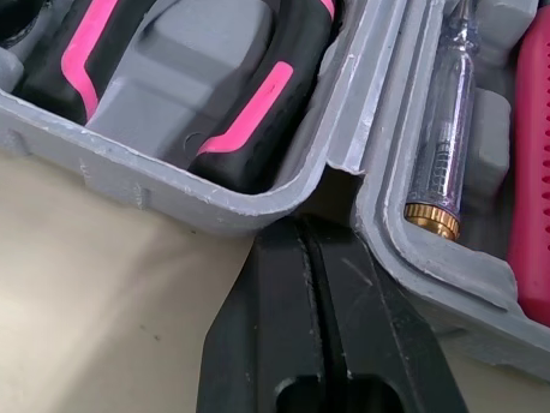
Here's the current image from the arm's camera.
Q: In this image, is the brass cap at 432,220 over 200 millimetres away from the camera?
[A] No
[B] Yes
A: [A]
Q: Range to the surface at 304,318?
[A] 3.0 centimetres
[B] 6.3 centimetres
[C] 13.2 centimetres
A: [B]
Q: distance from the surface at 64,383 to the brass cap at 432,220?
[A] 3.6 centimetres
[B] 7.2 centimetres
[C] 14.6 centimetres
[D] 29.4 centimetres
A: [B]
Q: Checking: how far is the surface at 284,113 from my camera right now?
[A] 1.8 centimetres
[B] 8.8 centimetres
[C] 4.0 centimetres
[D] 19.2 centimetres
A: [B]
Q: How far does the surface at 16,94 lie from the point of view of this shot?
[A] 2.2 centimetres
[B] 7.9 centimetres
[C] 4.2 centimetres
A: [B]
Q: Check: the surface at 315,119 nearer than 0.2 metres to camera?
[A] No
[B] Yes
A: [B]
